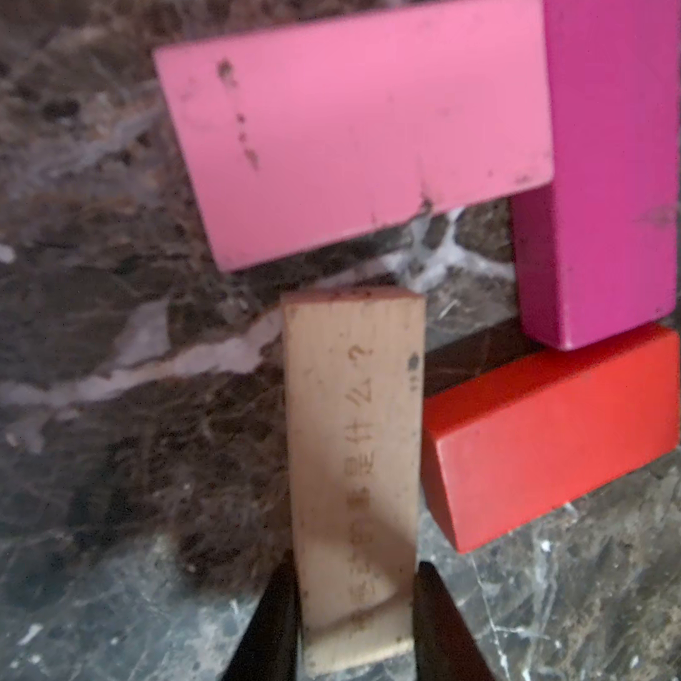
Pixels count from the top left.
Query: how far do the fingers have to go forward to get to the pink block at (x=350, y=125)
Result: 9 mm.
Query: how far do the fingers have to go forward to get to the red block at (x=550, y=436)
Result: 10 mm.
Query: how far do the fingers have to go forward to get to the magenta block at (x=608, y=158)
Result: 21 mm.
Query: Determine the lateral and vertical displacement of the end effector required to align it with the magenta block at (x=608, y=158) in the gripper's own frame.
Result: 47 mm to the right and 82 mm up.
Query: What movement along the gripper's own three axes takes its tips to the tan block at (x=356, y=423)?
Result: 0 mm to the right, 42 mm up and 0 mm back.
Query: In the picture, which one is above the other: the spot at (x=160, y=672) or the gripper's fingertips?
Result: The gripper's fingertips.
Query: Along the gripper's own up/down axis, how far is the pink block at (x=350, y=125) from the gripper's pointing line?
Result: 87 mm up.
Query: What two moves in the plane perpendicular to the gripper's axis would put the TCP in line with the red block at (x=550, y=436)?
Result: 42 mm to the right and 32 mm up.
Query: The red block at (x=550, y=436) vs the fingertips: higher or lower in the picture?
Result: Higher.
